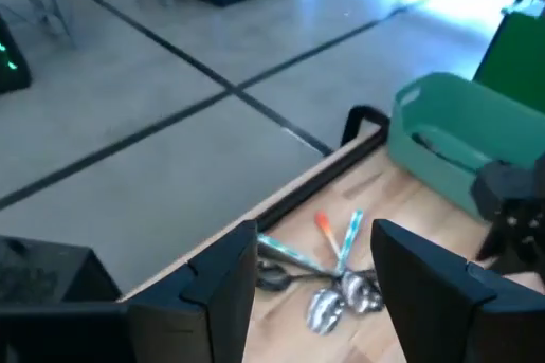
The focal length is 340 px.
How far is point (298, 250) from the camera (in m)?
0.505
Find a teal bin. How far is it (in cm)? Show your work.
Pixel: (476, 126)
Opposite edges: (431, 188), (495, 92)
Size in pixels = sqrt((495 - 431)**2 + (188 - 92)**2) = 115 px
True size ~ 20.8 cm
Distance = focal length * true size / size in pixels = 340 * 20.8 / 115 = 61.5 cm
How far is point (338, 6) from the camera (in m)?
3.353
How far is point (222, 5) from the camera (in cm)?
321.2
